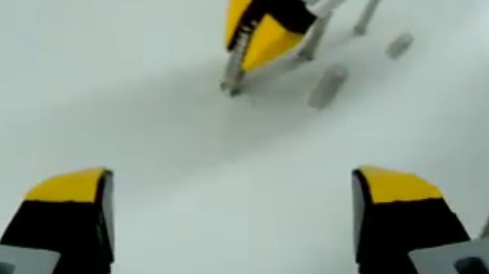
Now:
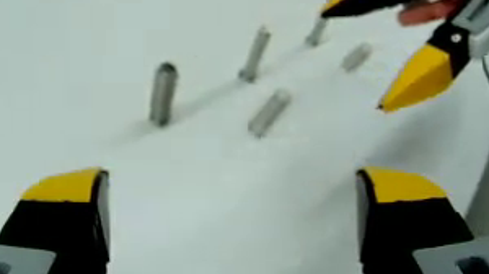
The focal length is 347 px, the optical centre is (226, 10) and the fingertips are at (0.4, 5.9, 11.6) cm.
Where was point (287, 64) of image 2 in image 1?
[333, 52]
